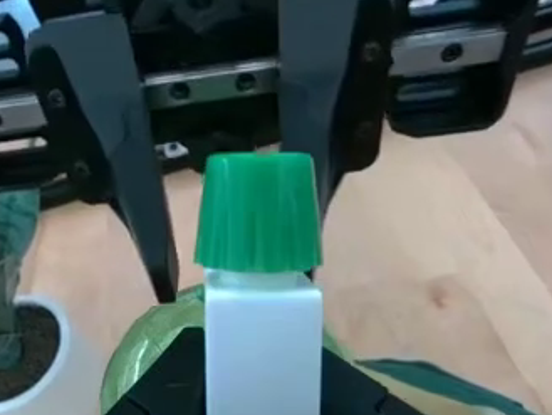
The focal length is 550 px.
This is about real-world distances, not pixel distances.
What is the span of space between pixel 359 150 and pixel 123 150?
7.6 cm

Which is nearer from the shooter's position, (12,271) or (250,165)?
(250,165)

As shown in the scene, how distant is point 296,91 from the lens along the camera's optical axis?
5.37 inches

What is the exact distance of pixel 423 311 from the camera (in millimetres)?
416

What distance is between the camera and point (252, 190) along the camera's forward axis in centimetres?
7.0

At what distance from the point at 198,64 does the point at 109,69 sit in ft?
0.126

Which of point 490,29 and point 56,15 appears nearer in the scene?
point 490,29

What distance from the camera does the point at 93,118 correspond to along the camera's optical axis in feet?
0.432

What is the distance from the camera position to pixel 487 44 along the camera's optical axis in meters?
0.176

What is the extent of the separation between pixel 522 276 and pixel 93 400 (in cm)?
32.8

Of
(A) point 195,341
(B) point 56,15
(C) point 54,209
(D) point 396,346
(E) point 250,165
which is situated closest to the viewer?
(E) point 250,165

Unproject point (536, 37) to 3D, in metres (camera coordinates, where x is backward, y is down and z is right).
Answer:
(-0.601, -0.166, 0.252)

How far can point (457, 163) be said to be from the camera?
1.684 ft

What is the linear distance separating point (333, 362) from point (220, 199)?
34 mm

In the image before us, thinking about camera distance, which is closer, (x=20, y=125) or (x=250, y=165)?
(x=250, y=165)

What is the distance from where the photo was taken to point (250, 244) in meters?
0.069

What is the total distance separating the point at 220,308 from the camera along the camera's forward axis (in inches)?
2.65

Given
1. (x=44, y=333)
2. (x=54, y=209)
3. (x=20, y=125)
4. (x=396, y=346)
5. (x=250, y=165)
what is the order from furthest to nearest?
(x=54, y=209) > (x=396, y=346) > (x=44, y=333) > (x=20, y=125) > (x=250, y=165)

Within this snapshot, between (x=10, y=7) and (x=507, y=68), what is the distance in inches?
29.15

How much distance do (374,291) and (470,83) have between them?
0.263 meters

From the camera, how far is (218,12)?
16.6 centimetres

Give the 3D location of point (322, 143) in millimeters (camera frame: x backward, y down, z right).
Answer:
(-129, -14, 10)

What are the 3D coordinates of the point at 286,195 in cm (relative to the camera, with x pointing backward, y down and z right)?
(-7.1, -0.1, 0.1)
